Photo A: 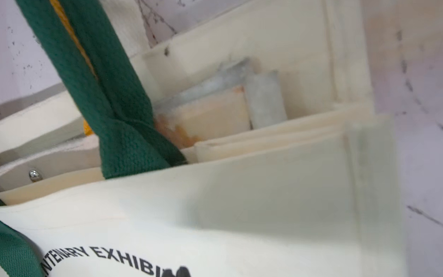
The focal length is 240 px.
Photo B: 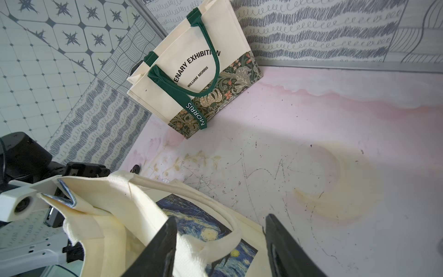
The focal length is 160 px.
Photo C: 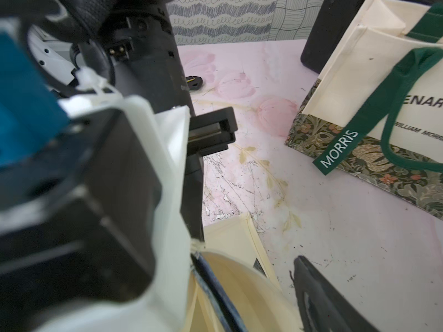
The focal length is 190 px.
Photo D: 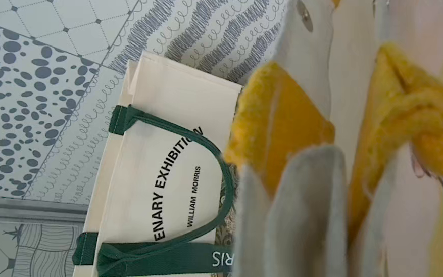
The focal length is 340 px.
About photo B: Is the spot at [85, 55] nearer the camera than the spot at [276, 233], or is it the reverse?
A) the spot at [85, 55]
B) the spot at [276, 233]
B) the spot at [276, 233]
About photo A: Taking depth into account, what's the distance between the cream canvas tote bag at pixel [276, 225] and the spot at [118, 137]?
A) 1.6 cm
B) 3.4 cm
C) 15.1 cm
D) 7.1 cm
D) 7.1 cm
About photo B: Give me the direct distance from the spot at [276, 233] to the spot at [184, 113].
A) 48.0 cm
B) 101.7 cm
A) 48.0 cm
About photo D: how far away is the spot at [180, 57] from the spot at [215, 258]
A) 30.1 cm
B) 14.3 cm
A) 30.1 cm
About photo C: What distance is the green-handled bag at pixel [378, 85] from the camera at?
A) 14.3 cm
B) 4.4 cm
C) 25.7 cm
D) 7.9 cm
C) 25.7 cm
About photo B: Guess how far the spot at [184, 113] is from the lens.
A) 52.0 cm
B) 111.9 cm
A) 52.0 cm
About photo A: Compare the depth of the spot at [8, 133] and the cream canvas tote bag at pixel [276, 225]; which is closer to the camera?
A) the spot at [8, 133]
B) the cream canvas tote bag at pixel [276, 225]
B) the cream canvas tote bag at pixel [276, 225]
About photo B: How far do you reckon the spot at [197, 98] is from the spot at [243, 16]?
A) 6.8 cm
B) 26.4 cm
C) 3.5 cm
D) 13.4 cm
B) 26.4 cm
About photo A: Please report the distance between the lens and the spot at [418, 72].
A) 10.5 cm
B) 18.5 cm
A) 10.5 cm
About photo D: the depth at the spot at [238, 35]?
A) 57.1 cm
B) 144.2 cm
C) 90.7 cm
A) 57.1 cm
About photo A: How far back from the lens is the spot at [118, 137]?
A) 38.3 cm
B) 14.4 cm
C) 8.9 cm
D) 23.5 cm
C) 8.9 cm
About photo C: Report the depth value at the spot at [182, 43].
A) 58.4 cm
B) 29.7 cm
A) 58.4 cm
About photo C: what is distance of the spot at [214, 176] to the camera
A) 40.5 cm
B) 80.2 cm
A) 40.5 cm
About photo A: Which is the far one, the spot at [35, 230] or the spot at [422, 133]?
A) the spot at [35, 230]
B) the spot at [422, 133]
A) the spot at [35, 230]
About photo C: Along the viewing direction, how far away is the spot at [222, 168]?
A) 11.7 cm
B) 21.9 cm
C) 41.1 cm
C) 41.1 cm
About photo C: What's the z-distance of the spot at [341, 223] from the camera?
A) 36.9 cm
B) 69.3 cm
A) 36.9 cm
